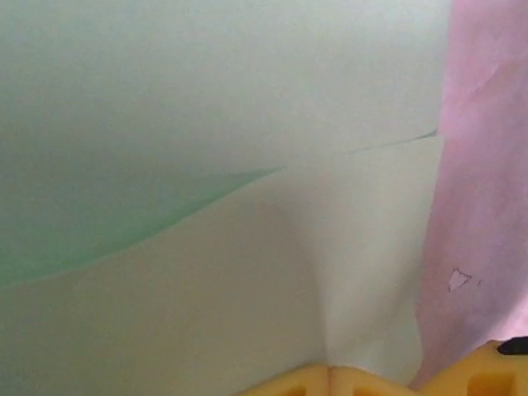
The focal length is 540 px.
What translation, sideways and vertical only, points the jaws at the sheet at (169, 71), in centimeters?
1.7 left / 5.9 up
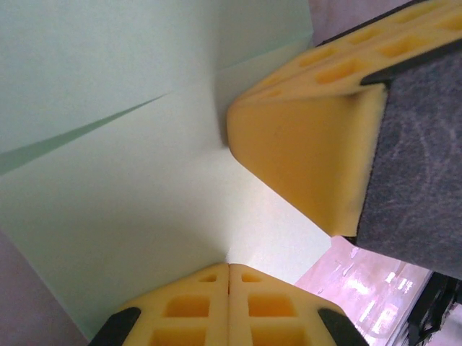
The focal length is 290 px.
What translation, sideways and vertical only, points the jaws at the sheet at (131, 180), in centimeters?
2.3 left / 4.2 up
